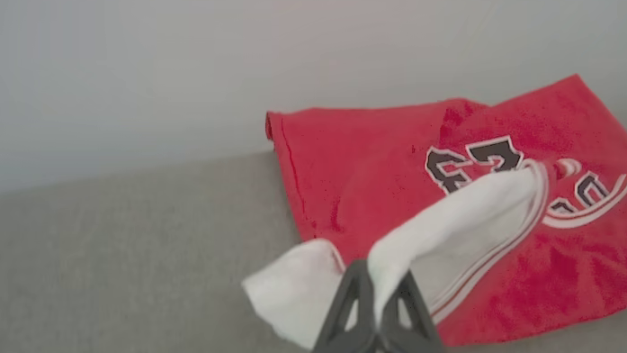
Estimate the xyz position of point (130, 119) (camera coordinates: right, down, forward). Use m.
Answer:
(-0.178, -0.056, 0.469)

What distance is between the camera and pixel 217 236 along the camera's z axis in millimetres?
328

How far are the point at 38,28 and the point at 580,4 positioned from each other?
541 mm

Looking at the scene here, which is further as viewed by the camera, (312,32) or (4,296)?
(312,32)

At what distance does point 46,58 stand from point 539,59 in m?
0.515

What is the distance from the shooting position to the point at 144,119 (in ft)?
1.547

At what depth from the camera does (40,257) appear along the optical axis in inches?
12.83

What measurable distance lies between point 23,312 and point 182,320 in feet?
0.324

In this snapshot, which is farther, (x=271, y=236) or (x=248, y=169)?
(x=248, y=169)

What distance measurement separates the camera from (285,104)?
1.601 feet

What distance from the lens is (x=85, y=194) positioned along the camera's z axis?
375mm

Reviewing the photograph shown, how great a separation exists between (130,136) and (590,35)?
1.768 ft

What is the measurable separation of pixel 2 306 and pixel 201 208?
134 mm

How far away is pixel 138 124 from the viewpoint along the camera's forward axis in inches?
18.69

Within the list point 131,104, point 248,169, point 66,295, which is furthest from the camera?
point 131,104

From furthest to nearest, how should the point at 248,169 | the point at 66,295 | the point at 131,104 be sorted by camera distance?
the point at 131,104 → the point at 248,169 → the point at 66,295

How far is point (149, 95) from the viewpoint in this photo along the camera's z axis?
455 mm

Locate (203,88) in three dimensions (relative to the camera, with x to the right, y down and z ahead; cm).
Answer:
(-10.6, -8.6, 46.0)

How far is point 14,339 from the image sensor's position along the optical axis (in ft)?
0.909

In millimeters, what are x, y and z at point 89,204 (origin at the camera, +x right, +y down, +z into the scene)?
(-170, 22, 366)

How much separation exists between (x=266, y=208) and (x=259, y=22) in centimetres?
18.4

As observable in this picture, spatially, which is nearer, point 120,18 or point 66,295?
point 66,295

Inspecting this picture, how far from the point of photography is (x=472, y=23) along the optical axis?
467 millimetres
